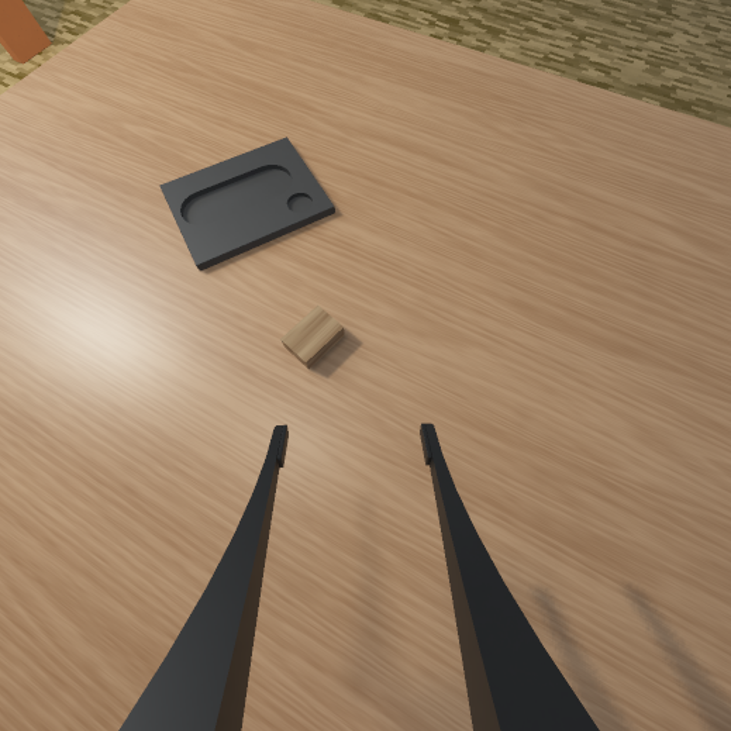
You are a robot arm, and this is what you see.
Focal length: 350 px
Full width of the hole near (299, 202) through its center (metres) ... 0.03 m
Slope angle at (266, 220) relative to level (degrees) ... 0 deg
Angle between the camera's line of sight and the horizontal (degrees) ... 70 deg
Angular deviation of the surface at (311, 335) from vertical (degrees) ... 90 deg
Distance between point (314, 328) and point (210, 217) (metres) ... 0.18 m
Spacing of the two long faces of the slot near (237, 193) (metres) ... 0.05 m
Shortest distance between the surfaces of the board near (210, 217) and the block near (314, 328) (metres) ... 0.10 m
